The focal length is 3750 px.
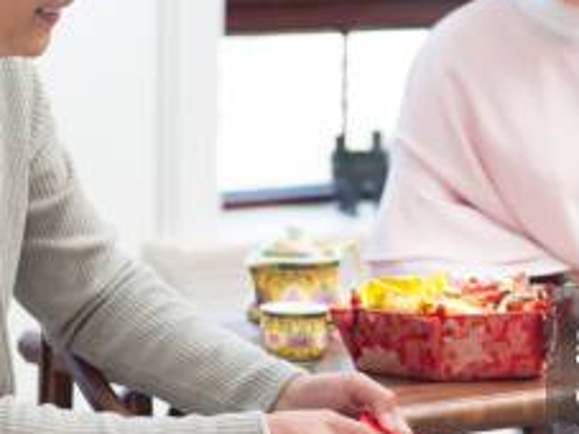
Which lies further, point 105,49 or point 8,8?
point 105,49

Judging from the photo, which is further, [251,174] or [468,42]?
[251,174]

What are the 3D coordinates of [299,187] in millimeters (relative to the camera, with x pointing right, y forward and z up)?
(18, 6672, 52)

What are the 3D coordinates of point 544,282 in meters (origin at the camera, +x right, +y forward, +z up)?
(0.34, 4.98, -0.09)

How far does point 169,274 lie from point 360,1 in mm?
803

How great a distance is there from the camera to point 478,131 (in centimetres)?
518

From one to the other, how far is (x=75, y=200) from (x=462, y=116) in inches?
44.7

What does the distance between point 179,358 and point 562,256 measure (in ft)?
3.70

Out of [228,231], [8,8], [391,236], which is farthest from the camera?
[228,231]

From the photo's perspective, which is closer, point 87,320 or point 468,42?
point 87,320

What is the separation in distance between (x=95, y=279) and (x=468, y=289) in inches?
16.3

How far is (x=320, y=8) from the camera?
655cm

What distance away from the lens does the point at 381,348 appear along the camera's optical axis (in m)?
4.13

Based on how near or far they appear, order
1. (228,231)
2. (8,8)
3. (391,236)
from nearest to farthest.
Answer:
1. (8,8)
2. (391,236)
3. (228,231)

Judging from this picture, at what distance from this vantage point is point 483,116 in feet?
16.9

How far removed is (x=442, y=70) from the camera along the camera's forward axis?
17.1ft

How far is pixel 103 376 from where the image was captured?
13.8 feet

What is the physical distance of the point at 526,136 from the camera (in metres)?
5.16

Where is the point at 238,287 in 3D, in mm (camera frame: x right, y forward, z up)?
(-83, 6113, -114)

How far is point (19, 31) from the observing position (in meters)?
3.67

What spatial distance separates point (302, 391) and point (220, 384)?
0.44 ft

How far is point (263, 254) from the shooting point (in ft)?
14.6

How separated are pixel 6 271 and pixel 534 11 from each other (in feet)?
4.95
